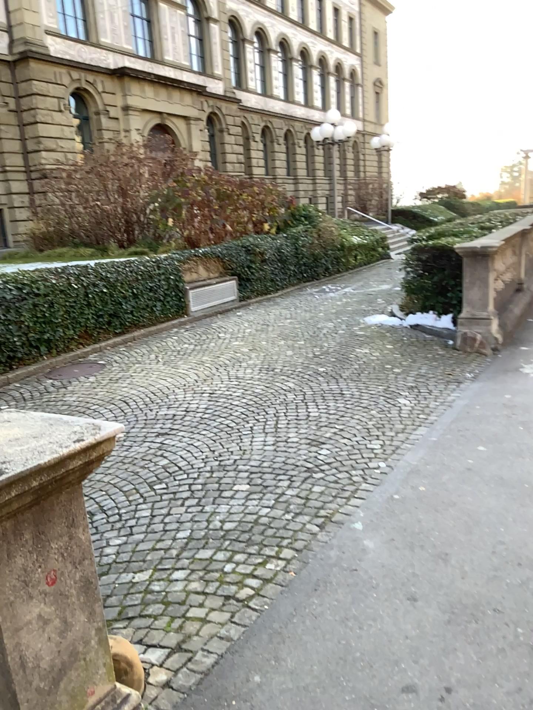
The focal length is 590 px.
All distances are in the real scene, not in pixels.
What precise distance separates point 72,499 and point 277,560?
153 cm

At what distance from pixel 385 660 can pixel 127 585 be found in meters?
1.28

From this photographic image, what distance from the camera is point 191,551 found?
3105mm

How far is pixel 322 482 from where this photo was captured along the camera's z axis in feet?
12.6

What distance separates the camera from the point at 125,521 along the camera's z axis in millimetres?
3590

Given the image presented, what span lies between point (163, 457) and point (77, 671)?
9.60 feet

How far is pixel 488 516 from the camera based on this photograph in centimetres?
324

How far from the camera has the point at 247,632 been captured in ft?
7.86

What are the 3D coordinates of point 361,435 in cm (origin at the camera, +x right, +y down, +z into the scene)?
(76, 70, 463)

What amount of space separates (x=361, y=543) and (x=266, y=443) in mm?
1738

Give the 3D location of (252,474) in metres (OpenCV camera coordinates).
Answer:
(-0.09, 0.89, 4.11)

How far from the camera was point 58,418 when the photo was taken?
1.70 metres

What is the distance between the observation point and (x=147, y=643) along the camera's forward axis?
2350 mm

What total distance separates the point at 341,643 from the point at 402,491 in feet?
4.75

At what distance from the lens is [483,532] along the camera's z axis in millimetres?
3072

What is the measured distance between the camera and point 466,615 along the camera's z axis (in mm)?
2436

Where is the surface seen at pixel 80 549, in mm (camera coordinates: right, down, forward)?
(-533, 583, 1689)
